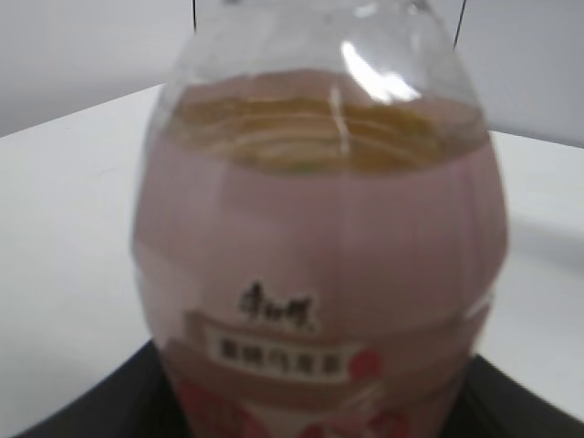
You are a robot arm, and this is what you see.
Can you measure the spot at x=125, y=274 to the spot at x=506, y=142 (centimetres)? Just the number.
44.1
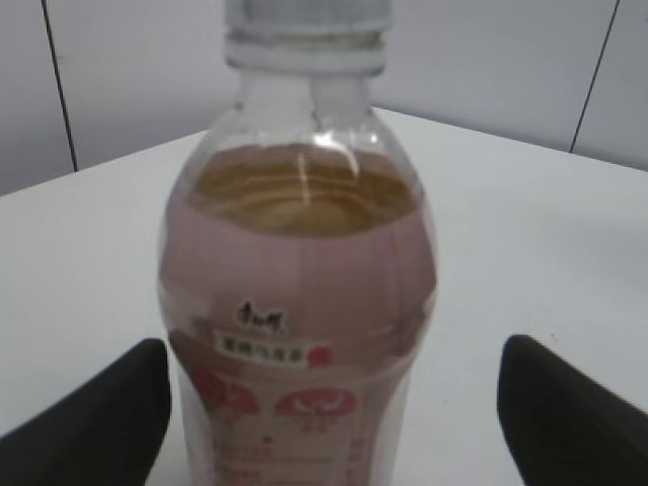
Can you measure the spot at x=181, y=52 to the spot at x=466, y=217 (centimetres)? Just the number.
42.6
